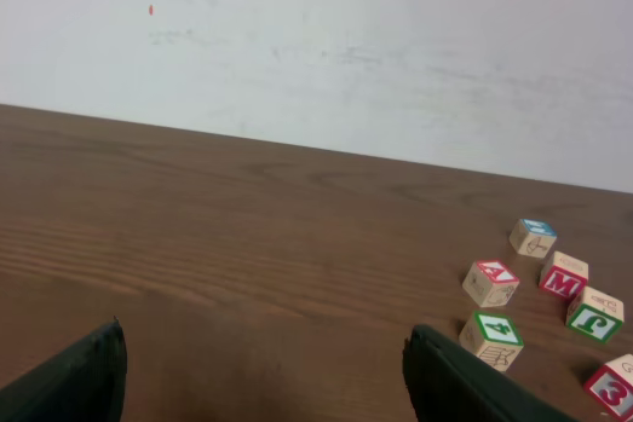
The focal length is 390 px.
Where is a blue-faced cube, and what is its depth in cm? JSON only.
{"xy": [534, 236], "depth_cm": 41.9}
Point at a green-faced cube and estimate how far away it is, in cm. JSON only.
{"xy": [596, 311], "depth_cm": 32.9}
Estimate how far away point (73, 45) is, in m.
0.559
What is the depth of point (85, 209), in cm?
41.1
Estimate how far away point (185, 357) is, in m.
0.279
